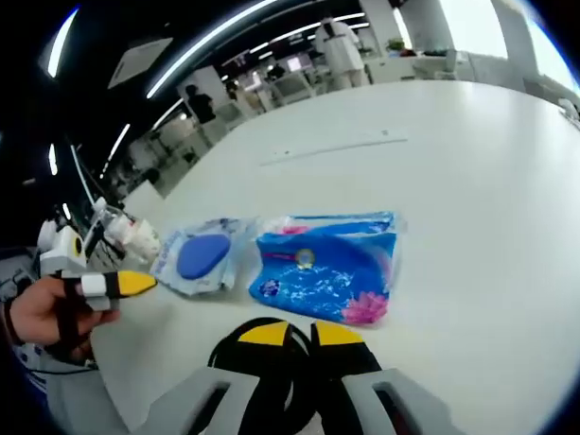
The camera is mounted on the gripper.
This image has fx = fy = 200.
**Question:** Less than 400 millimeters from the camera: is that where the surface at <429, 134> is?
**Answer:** Yes

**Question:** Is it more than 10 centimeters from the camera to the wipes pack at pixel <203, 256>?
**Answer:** Yes

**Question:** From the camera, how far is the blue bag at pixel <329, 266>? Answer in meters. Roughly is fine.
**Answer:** 0.17 meters

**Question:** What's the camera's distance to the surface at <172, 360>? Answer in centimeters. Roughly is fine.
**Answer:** 16 centimeters

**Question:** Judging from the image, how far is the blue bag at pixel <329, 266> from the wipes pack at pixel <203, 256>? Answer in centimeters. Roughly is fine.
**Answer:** 17 centimeters

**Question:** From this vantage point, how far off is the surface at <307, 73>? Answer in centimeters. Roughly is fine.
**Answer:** 234 centimeters

